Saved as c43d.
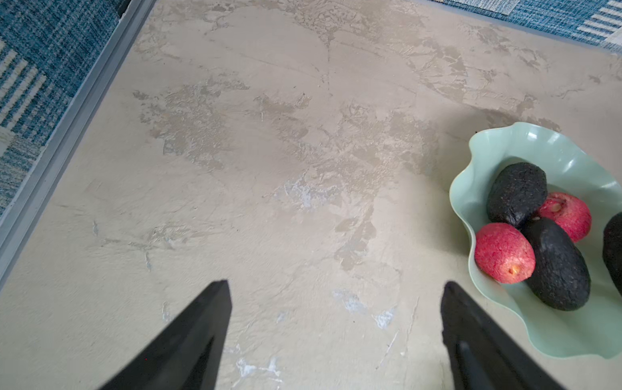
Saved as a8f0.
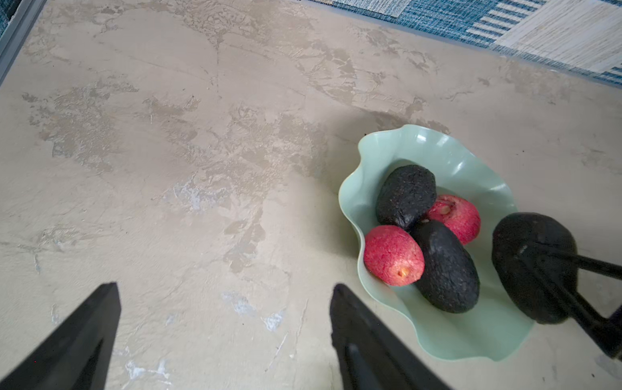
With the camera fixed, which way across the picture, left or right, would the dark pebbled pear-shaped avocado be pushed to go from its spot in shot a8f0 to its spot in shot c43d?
right

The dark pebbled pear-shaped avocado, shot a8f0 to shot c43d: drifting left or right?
right

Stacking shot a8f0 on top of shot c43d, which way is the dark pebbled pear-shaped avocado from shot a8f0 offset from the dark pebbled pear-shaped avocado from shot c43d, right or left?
left

